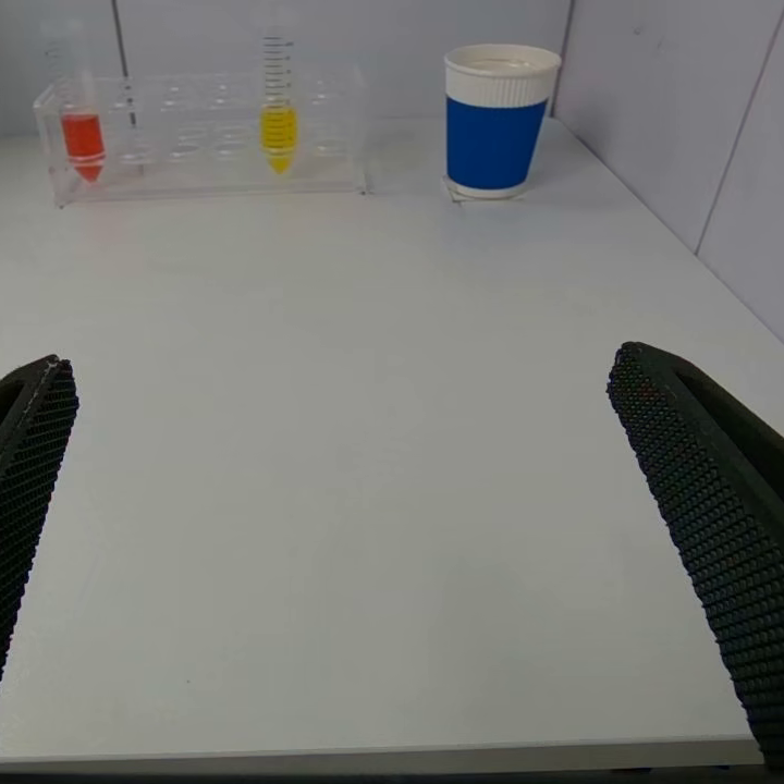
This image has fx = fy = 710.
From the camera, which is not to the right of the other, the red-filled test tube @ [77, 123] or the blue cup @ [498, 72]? The red-filled test tube
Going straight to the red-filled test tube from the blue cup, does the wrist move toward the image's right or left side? Left
